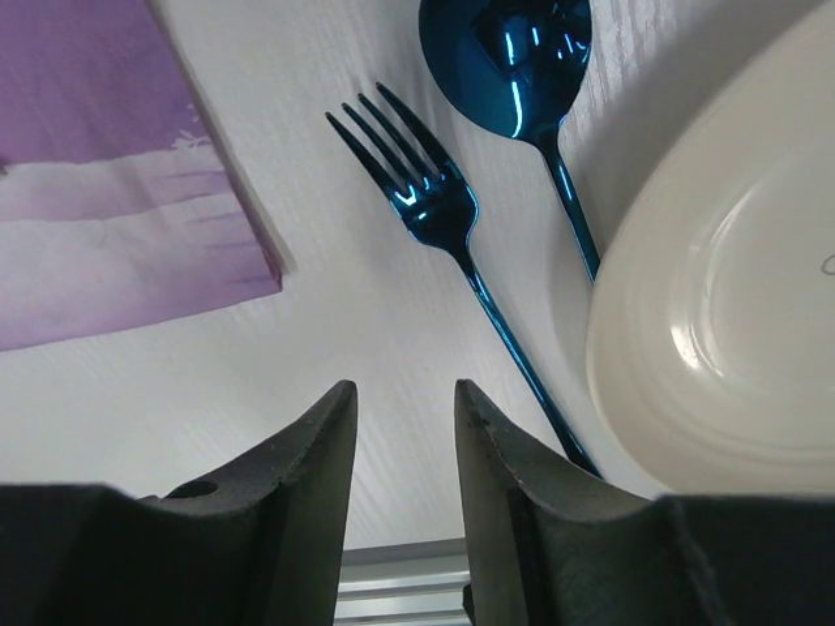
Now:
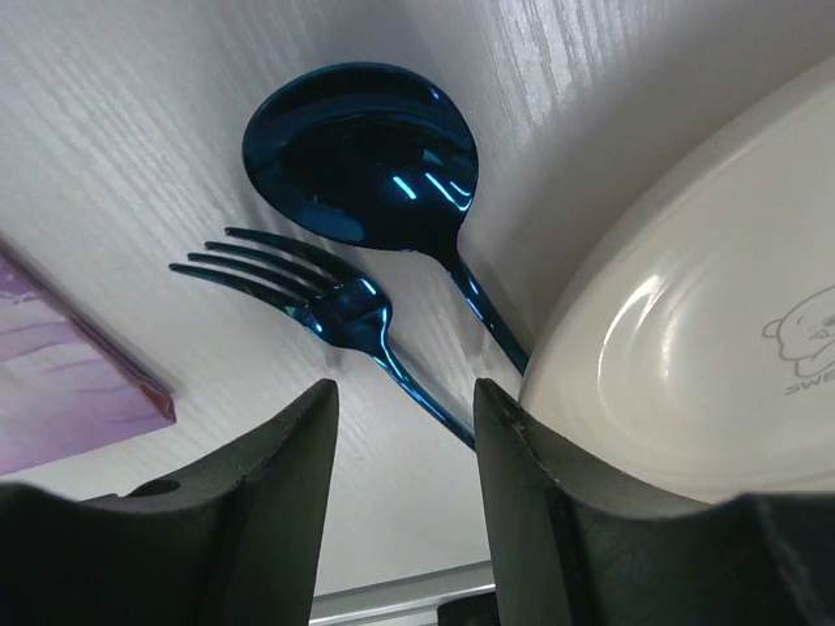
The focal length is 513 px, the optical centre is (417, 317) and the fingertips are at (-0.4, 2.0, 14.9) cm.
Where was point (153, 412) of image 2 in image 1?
[267, 275]
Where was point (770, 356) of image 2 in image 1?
[827, 296]
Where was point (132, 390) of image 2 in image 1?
[256, 248]
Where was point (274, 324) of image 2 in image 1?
[376, 204]
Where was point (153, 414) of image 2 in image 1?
[267, 276]
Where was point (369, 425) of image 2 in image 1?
[441, 333]
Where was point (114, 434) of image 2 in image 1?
[226, 297]
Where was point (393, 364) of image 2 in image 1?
[471, 269]
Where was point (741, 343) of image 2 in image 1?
[798, 278]
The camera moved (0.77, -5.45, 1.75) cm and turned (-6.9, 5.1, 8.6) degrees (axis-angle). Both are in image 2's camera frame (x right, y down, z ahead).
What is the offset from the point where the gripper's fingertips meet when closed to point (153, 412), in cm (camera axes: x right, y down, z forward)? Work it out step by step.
In image 1: (267, 275)
Lens distortion: small
Corrected for the turn = (267, 275) rotated by (6.9, -5.1, -8.6) degrees = (204, 237)
Parallax in y = 237 - 412 = -175 px
Pixels from centre = 237 - 317 = -80 px
Depth = (focal length * move down - pixels from centre * move ahead) / parallax = (513 * (-5.45) - (-80) * 1.75) / (-175) = (-2795.85 - (-140)) / (-175) = -2655.85 / (-175) = 15.2 cm
Right of the camera = (x - centre x) * depth / focal length = (153 - 417) * 15.2 / 513 = -7.8 cm
Down from the camera = (y - centre y) * depth / focal length = (412 - 317) * 15.2 / 513 = 2.8 cm
From the fingertips = (right, down, depth) - fingertips = (-7.8, 2.8, 15.2) - (-0.4, 2.0, 14.9) = (-7.4, 0.8, 0.3) cm
Would the fingertips close on that exact spot? no
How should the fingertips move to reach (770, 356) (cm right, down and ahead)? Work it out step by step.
In image 1: (827, 296)
Lens distortion: small
Corrected for the turn = (827, 296) rotated by (6.9, -5.1, -8.6) degrees = (752, 182)
Parallax in y = 182 - 356 = -174 px
Pixels from centre = 182 - 317 = -135 px
Depth = (focal length * move down - pixels from centre * move ahead) / parallax = (513 * (-5.45) - (-135) * 1.75) / (-174) = (-2795.85 - (-236.25)) / (-174) = -2559.6 / (-174) = 14.7 cm
Right of the camera ≈ 10.3 cm
Down from the camera ≈ 1.1 cm
From the fingertips = (right, down, depth) - fingertips = (10.3, 1.1, 14.7) - (-0.4, 2.0, 14.9) = (10.7, -0.9, -0.2) cm
Would the fingertips close on that exact spot? no
